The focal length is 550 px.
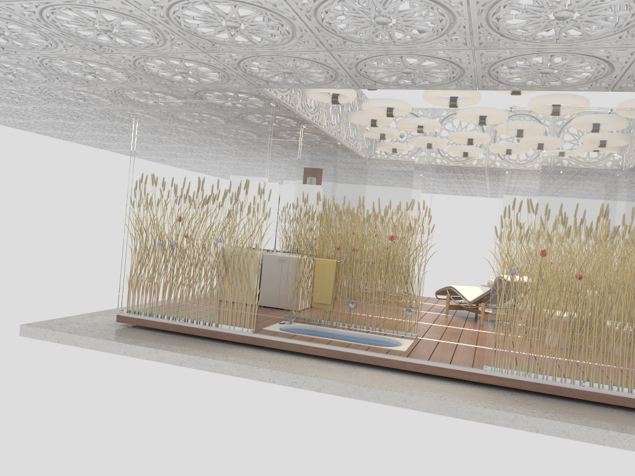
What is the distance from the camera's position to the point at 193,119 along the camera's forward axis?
253 inches

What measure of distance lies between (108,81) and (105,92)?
2.19 feet

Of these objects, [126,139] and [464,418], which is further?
[126,139]

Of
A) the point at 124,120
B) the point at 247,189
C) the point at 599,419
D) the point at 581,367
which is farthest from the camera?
the point at 124,120

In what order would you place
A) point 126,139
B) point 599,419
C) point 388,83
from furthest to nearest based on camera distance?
point 126,139, point 388,83, point 599,419

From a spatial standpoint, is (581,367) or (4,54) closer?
(581,367)

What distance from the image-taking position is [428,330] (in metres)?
7.48

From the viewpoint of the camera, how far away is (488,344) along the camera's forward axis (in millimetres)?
5391

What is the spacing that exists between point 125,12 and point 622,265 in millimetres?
4801

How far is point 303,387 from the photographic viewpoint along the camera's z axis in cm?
526

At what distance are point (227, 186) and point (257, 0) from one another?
108 inches

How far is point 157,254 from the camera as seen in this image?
655cm

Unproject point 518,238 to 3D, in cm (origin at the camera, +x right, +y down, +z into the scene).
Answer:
(194, 1, 532)

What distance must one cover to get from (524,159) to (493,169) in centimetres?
637

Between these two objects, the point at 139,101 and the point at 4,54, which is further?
the point at 139,101

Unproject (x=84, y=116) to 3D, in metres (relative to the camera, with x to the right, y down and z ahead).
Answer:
(-4.01, -2.09, 9.46)

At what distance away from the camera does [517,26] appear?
387cm

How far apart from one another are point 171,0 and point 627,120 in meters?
4.09

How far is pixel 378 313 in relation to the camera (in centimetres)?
700

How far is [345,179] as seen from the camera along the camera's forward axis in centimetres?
715

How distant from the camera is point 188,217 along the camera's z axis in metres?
6.43

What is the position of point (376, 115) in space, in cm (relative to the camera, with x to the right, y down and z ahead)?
(90, -187, 840)

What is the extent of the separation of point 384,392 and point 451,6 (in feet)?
10.7
